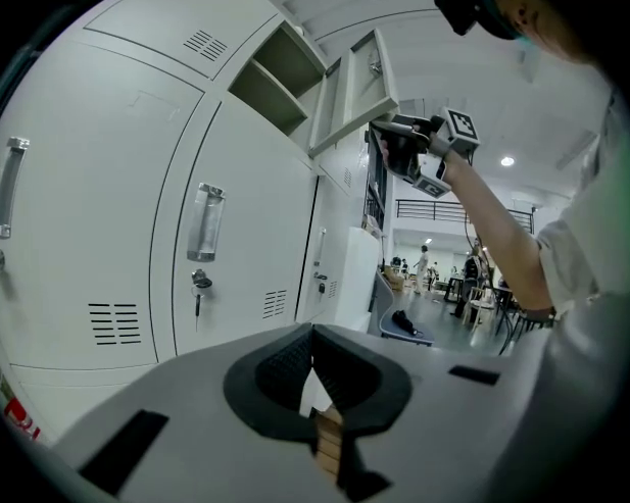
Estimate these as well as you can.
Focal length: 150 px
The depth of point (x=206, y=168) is 7.0 in.
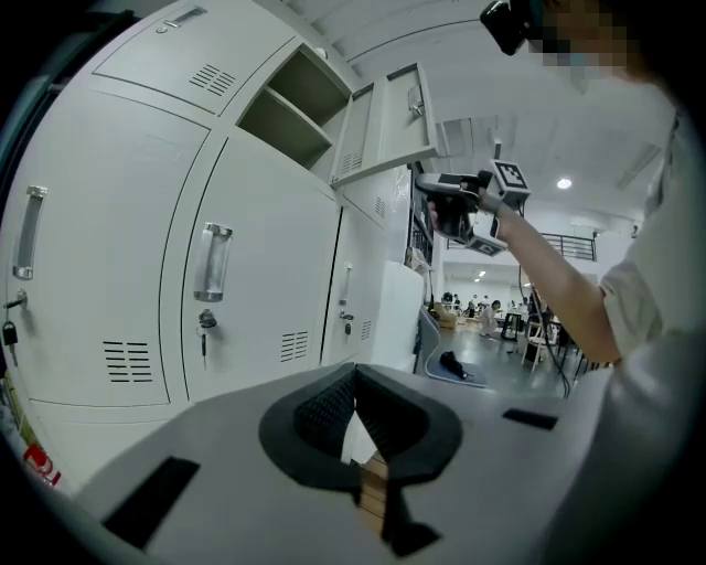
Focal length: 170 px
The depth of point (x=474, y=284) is 188.2 in.
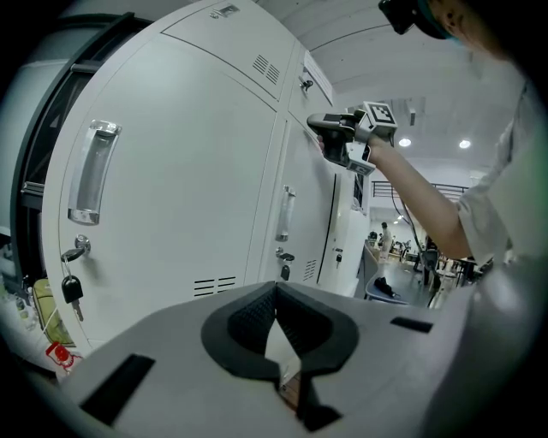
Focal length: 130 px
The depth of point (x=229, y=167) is 6.7 in.
